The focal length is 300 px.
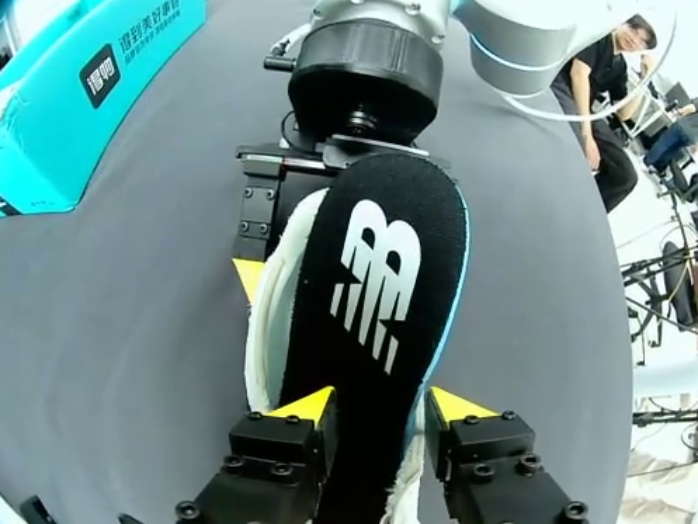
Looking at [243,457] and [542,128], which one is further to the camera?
[542,128]

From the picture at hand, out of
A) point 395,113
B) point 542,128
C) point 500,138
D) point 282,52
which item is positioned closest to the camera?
point 395,113

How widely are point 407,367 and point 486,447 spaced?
0.125 ft

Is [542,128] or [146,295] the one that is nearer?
[146,295]

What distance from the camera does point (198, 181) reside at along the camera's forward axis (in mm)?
237

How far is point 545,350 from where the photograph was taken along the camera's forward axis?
0.230 m

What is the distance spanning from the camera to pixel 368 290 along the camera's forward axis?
0.100m

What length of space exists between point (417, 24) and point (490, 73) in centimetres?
13.5

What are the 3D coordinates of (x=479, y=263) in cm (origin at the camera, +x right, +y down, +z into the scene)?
(11.8, 0.1, 25.0)

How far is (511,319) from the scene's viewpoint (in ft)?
0.773

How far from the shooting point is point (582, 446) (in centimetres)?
19.6

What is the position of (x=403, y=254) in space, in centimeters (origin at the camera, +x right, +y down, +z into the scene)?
(1.8, -0.2, 9.4)

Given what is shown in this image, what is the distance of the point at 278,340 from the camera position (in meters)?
0.137

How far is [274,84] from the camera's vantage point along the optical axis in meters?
0.294

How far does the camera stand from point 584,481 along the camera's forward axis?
180mm

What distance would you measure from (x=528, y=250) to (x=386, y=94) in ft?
0.792

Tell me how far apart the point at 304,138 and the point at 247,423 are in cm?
15.4

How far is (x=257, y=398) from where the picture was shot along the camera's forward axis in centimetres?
12.8

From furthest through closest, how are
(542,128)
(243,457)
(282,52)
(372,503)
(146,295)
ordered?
(542,128) > (146,295) > (282,52) > (372,503) > (243,457)

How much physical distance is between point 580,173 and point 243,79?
1.621ft

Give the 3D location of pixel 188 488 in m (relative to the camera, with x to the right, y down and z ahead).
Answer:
(-0.127, 0.164, 0.149)

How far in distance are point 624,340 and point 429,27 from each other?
16.31 inches

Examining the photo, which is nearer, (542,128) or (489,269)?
(489,269)
